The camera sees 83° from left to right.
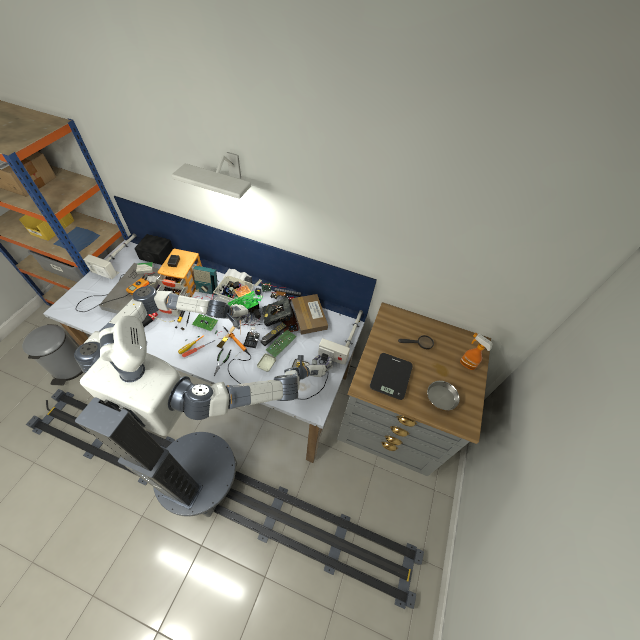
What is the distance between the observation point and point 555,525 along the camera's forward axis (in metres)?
1.26

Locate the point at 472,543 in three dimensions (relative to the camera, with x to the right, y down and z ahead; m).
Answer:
(0.781, 1.144, 1.847)

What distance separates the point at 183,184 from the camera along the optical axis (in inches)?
76.83

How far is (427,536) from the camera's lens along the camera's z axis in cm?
216.4

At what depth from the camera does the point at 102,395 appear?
47.06 inches

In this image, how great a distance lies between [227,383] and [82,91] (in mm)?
1580

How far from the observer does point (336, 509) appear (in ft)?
7.29

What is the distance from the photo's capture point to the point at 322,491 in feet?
7.47

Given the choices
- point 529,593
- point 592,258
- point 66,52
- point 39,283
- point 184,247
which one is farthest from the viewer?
point 39,283

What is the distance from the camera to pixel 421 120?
4.213 ft

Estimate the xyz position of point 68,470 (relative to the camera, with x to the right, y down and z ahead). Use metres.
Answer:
(-1.576, 0.943, 2.261)

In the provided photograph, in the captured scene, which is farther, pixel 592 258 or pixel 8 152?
pixel 8 152

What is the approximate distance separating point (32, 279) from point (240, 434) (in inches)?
82.65

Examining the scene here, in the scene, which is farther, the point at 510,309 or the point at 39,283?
the point at 39,283

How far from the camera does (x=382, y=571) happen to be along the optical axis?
2.05m

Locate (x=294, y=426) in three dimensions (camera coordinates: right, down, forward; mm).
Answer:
(-178, 743, 2516)

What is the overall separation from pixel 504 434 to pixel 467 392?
1.334 ft

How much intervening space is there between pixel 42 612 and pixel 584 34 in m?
3.25

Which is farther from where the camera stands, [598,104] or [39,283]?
[39,283]

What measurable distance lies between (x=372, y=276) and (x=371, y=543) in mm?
1562

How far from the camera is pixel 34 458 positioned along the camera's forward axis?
2291 mm

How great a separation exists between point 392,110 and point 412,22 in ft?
0.83

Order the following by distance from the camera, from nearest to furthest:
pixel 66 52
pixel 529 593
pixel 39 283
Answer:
pixel 529 593
pixel 66 52
pixel 39 283
